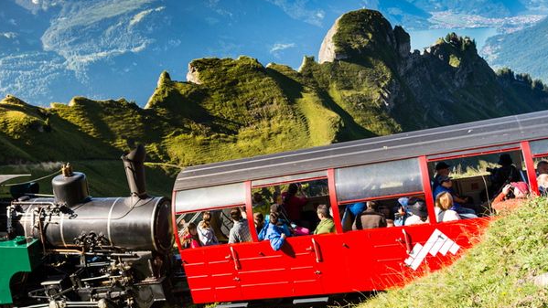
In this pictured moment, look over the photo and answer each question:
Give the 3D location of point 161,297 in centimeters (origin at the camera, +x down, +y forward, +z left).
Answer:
(423, 1551, 333)

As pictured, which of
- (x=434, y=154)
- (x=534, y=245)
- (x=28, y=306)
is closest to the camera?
(x=534, y=245)

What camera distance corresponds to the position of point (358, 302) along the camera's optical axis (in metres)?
14.4

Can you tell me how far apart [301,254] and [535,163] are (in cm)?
611

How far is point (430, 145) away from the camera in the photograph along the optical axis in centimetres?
1360

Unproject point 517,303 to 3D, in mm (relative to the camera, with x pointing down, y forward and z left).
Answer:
(2198, 8252, -3553)

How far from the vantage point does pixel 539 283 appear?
347 inches

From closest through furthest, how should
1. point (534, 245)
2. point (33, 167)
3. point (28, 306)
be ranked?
point (534, 245) → point (28, 306) → point (33, 167)

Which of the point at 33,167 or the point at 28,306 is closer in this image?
the point at 28,306

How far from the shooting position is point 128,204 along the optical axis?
15658 mm

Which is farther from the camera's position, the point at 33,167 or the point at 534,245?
the point at 33,167

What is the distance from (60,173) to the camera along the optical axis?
647 inches

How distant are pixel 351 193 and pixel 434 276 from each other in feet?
9.29

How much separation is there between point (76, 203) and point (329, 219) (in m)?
7.93

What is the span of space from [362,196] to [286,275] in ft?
10.1

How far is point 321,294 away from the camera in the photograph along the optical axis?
1449 centimetres

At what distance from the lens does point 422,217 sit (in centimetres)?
1352

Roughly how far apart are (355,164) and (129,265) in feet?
23.5

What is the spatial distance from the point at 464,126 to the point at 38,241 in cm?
1291

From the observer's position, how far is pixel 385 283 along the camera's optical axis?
13.9 meters

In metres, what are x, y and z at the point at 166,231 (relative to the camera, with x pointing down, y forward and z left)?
(2.32, 15.66, 3.21)

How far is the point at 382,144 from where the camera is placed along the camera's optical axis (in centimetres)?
1432
